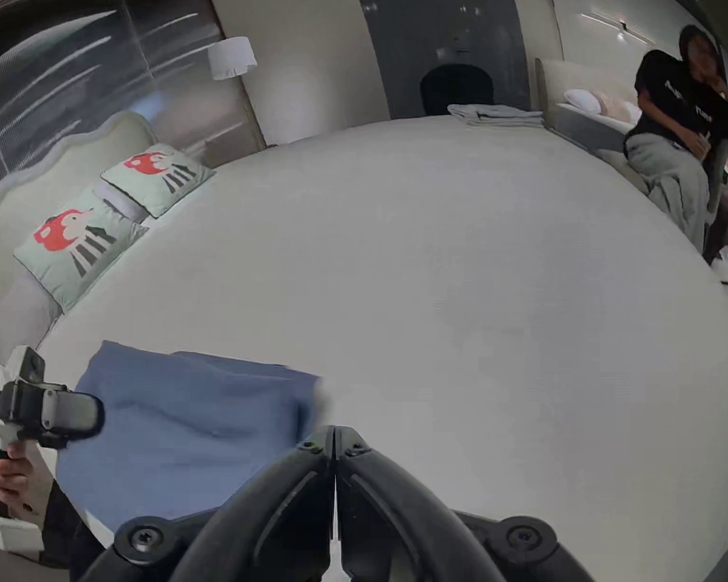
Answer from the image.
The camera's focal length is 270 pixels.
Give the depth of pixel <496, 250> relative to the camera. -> Roughly 276 millimeters from the viewpoint.
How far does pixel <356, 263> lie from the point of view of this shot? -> Depth: 304 millimeters.
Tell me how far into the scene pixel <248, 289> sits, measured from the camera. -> Estimated at 314 millimeters.
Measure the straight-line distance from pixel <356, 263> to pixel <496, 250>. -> Approximately 159 millimeters.
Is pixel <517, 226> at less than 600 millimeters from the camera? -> yep
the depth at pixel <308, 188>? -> 540 millimeters, roughly.
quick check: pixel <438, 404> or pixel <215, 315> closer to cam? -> Pixel <438, 404> is nearer the lens.
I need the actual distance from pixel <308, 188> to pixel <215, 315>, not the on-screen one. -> Roughly 357 millimeters.
